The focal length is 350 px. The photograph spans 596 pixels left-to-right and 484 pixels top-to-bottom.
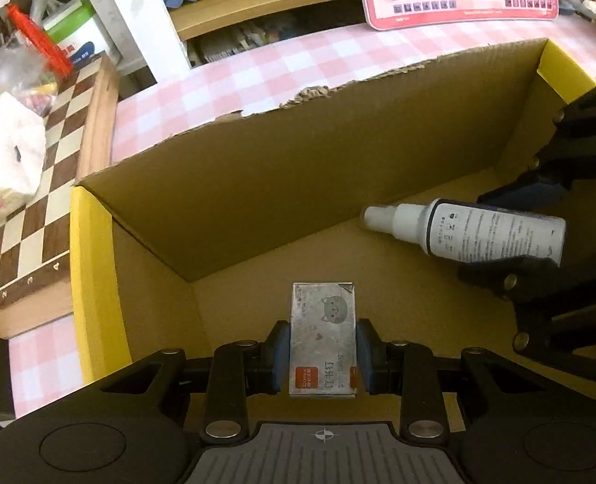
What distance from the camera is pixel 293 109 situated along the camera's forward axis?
12.5cm

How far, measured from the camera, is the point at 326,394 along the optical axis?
0.438 ft

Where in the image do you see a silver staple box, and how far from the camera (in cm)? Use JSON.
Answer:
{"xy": [324, 332], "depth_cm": 14.6}

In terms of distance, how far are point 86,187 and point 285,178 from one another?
8.9 centimetres

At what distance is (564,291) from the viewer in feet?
0.286

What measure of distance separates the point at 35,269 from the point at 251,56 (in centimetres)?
28.2

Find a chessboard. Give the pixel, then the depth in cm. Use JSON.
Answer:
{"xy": [38, 212], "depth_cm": 21.1}

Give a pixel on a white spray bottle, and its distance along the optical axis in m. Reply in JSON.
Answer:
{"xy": [478, 231], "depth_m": 0.147}

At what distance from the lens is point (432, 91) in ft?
0.446

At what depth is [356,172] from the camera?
17.4 centimetres

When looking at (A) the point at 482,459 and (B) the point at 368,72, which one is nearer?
(A) the point at 482,459

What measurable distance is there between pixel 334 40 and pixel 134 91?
0.238 m

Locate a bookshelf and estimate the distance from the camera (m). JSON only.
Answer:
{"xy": [256, 4], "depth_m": 0.309}

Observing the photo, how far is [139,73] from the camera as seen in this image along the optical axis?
36.5 centimetres

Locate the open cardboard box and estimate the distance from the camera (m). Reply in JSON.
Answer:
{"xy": [251, 184], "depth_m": 0.155}

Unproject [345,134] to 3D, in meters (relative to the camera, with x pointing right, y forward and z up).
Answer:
(0.020, 0.145, 0.047)

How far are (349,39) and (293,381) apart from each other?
32.8 cm

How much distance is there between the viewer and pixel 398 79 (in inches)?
4.93

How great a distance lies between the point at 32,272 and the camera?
0.189 metres

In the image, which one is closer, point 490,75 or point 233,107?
point 490,75

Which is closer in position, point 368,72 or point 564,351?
point 564,351

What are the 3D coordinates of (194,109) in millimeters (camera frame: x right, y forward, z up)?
(-98, 296, 122)

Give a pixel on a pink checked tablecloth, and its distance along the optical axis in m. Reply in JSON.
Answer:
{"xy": [325, 59], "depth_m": 0.302}
